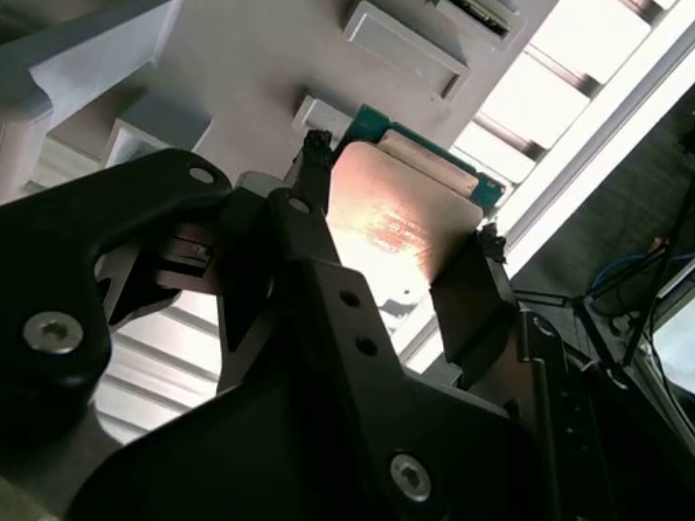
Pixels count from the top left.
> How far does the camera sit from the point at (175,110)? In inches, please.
Roughly 10.2 inches.
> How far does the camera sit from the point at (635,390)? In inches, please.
Roughly 4.2 inches.
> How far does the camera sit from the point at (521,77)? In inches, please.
Roughly 10.1 inches.
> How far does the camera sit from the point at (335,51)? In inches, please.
Roughly 9.7 inches.
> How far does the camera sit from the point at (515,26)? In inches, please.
Roughly 8.5 inches.
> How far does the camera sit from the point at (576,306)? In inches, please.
Roughly 49.2 inches.
